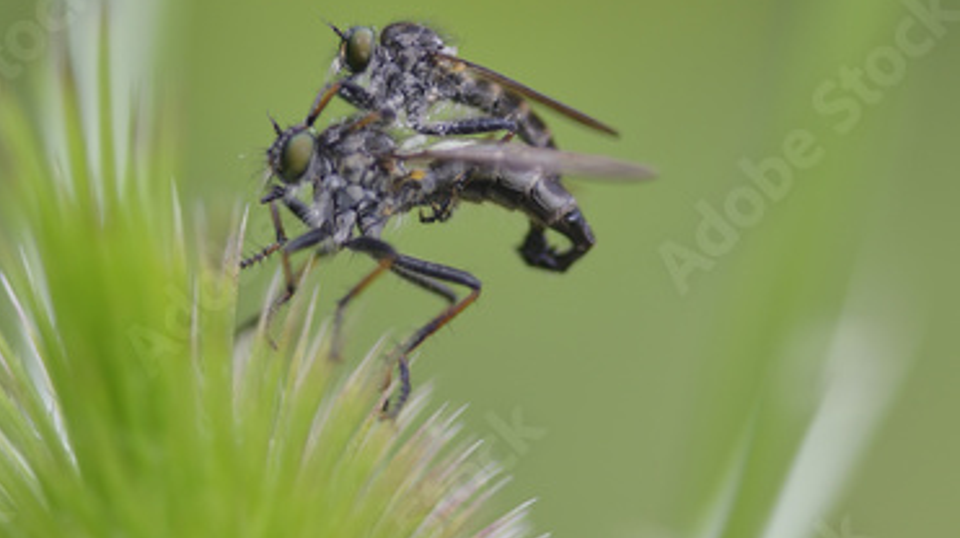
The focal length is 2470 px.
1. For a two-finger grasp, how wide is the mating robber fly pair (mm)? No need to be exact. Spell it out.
Eighteen millimetres.
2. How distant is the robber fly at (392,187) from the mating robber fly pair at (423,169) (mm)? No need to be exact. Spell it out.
Three millimetres.
